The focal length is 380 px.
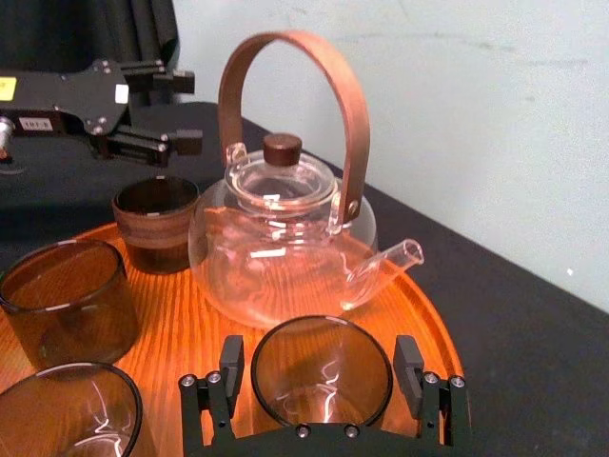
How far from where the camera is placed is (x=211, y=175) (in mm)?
484

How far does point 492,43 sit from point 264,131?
0.396 meters

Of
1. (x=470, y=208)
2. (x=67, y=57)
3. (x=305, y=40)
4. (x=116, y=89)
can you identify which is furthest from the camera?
(x=67, y=57)

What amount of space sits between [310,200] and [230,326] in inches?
4.23

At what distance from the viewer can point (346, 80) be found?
19.6 centimetres

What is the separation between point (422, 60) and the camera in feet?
1.249

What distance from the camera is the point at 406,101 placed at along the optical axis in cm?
41.1

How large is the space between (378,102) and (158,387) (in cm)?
37.4

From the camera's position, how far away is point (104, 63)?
293 mm

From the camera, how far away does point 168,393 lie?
22.1 cm

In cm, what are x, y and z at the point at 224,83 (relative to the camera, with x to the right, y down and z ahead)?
(-5.7, -10.4, 25.7)

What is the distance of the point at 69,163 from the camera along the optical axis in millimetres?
494

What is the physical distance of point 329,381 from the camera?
22.6 cm

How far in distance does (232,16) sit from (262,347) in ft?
2.079

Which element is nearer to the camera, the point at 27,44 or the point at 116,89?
the point at 116,89

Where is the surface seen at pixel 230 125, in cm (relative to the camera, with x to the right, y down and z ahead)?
(-5.7, -8.2, 28.0)

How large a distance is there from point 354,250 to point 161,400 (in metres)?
0.147

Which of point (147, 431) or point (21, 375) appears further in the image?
point (21, 375)

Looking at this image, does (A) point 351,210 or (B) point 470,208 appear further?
(B) point 470,208

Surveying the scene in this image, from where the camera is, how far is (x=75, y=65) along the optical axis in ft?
2.609

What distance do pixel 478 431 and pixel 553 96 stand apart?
0.261 meters

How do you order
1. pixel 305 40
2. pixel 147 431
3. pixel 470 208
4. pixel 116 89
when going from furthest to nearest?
pixel 470 208 > pixel 116 89 > pixel 305 40 > pixel 147 431

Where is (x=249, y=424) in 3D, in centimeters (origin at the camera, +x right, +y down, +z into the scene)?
(-3.2, 10.6, 20.7)
